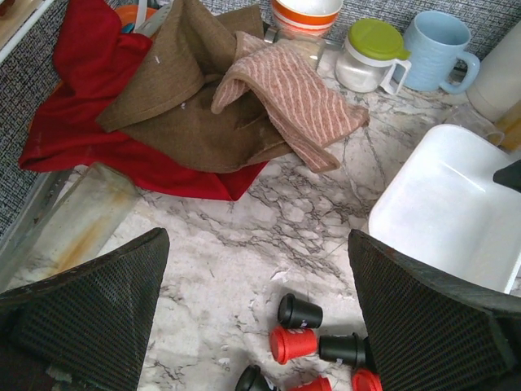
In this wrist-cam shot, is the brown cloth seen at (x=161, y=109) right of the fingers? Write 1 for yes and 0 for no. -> 0
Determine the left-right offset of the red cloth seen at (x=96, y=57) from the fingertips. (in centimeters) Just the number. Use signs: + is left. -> +21.9
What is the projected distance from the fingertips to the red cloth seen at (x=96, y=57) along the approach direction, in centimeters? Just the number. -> 34.2
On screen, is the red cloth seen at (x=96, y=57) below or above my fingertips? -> above
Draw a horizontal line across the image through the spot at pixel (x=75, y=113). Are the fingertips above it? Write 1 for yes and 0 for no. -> 0
